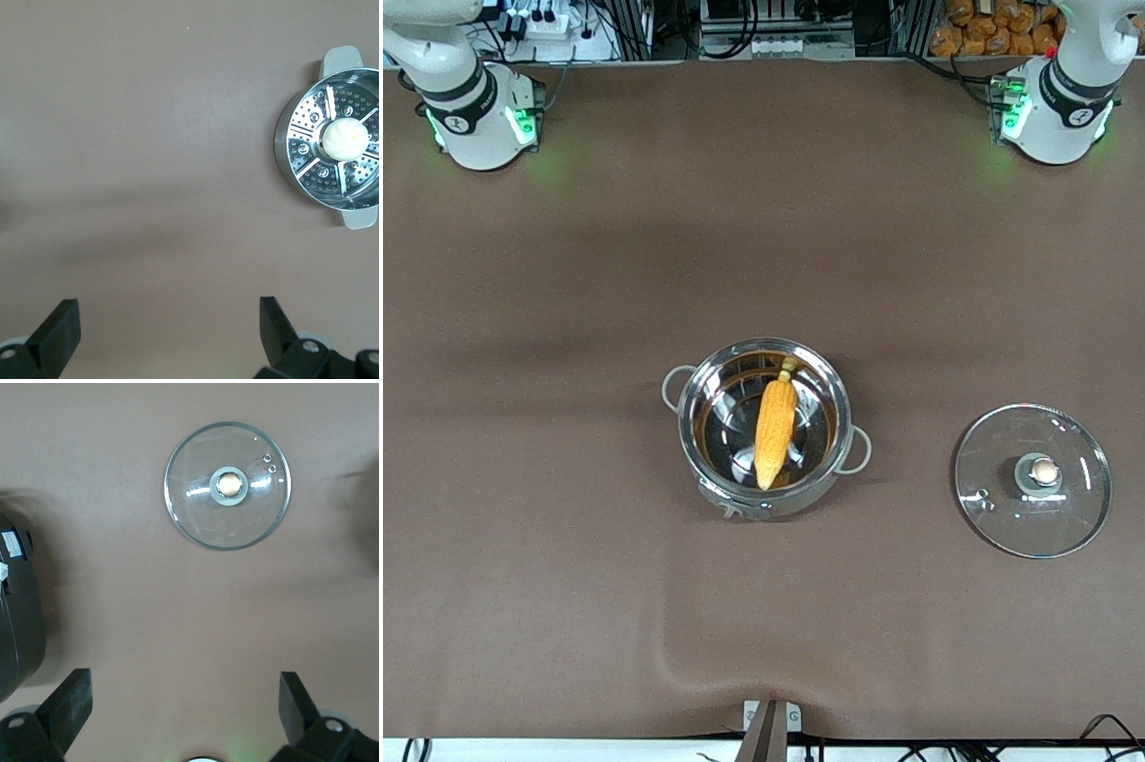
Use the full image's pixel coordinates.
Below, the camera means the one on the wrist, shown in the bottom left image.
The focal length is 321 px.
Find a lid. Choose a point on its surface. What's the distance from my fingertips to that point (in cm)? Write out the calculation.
Where the fingertips would meet: pixel (186, 688), depth ≈ 16.4 cm
Lid: pixel (194, 507), depth ≈ 62.1 cm
Ahead = object depth - fingertip depth = 62.1 - 16.4 = 45.7 cm
Right of the fingertips ≈ -1.1 cm
Down from the fingertips ≈ -18.0 cm
Distance = sqrt(ahead^2 + right^2 + down^2) = sqrt(45.7^2 + (-1.1)^2 + (-18.0)^2) = 49.1 cm
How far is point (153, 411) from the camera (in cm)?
59.2
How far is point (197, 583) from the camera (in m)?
0.647
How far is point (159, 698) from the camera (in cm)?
69.0
